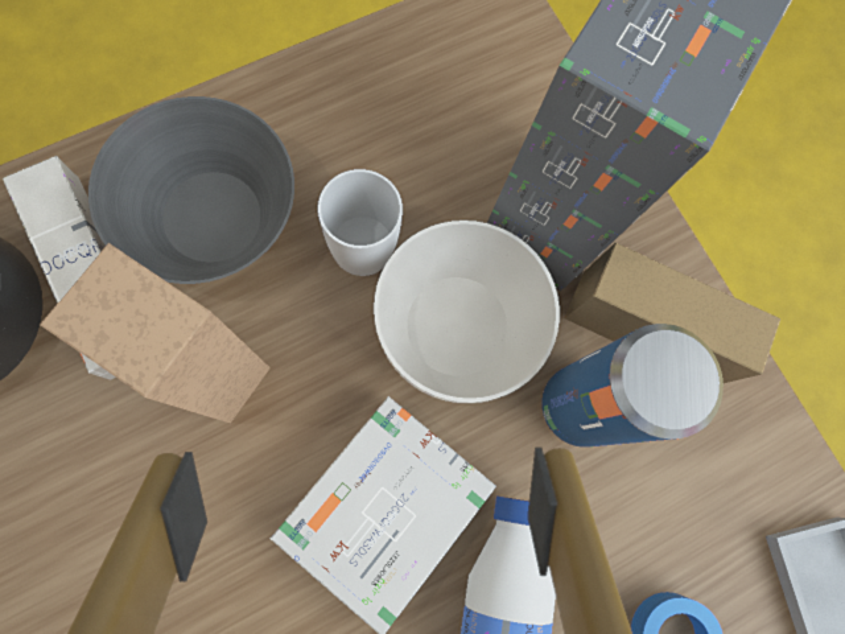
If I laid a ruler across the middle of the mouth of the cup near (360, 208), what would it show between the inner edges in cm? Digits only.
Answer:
5
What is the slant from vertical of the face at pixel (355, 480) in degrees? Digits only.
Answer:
90
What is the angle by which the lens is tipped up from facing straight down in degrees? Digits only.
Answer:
14
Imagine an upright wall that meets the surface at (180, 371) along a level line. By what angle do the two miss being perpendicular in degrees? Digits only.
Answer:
90
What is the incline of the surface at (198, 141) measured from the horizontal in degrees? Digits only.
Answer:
60
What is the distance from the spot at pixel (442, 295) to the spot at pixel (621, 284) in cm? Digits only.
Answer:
11
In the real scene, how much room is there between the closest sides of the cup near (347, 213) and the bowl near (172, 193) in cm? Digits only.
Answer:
2
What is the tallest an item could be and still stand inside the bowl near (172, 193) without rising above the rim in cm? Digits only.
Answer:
5
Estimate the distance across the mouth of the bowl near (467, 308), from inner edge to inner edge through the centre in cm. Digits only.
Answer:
10
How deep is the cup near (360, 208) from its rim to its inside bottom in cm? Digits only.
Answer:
6
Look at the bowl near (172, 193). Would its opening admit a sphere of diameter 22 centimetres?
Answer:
No.
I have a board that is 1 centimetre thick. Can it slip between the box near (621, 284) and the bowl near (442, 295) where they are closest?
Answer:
Yes.
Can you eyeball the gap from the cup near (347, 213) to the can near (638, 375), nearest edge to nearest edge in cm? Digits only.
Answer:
13
